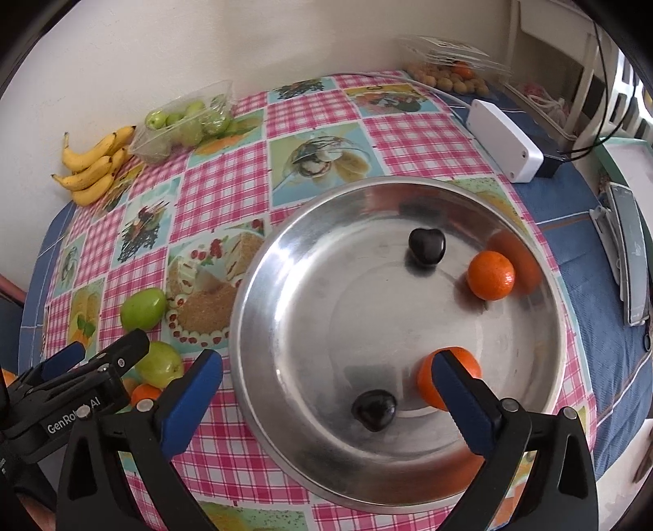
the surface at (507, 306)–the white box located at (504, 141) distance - 0.187 m
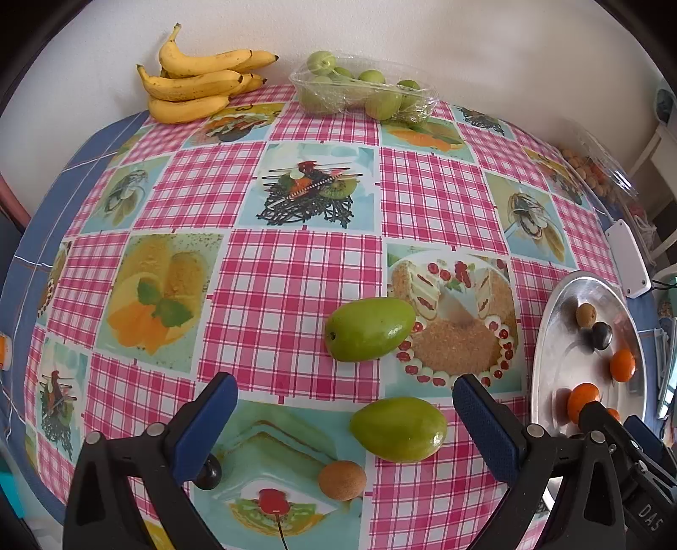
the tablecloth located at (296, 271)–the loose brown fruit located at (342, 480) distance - 0.142 m
